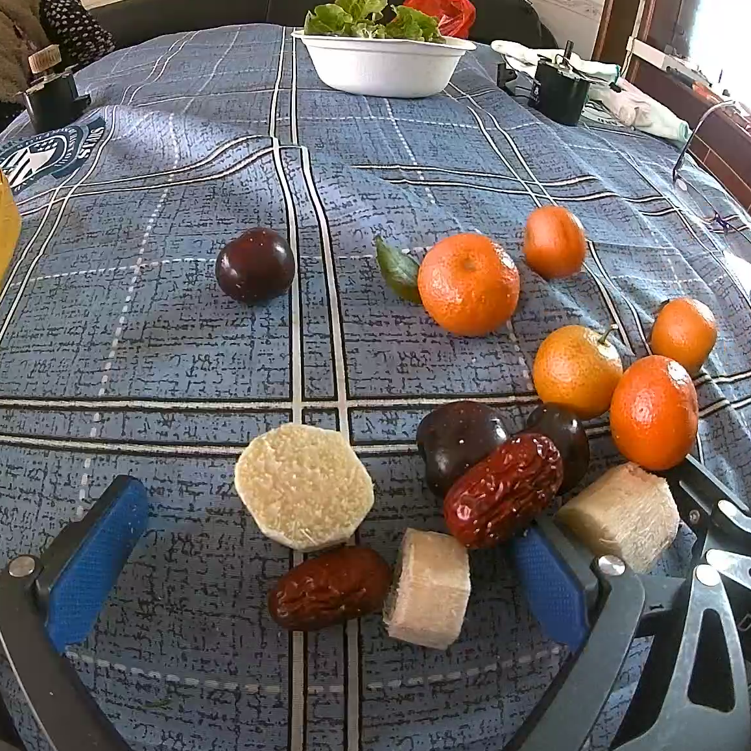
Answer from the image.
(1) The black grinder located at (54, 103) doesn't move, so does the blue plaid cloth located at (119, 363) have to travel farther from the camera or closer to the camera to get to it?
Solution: farther
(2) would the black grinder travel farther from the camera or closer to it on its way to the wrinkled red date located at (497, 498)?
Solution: closer
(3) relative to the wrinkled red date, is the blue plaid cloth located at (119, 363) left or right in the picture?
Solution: left
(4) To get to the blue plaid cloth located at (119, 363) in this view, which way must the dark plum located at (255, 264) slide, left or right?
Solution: left
